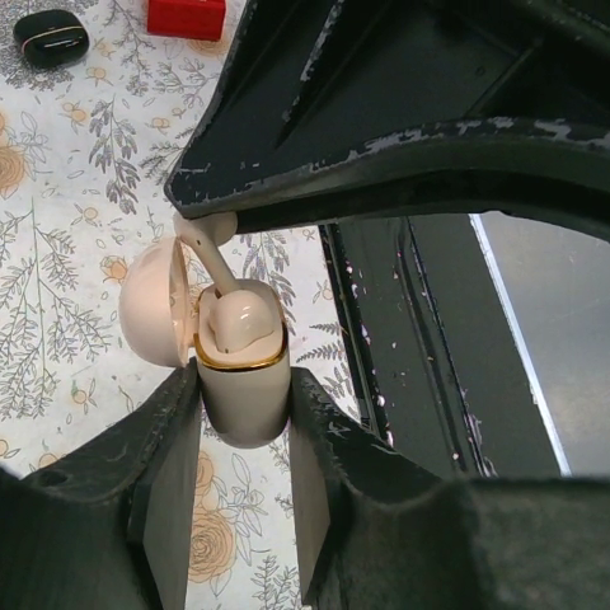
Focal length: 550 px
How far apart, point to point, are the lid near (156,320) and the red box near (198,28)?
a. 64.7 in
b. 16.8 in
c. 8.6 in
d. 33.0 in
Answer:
b
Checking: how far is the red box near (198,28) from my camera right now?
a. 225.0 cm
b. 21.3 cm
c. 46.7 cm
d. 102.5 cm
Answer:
c
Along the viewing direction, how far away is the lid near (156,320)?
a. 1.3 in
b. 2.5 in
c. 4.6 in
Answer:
c
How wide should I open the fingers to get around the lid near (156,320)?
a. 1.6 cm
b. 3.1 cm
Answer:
a
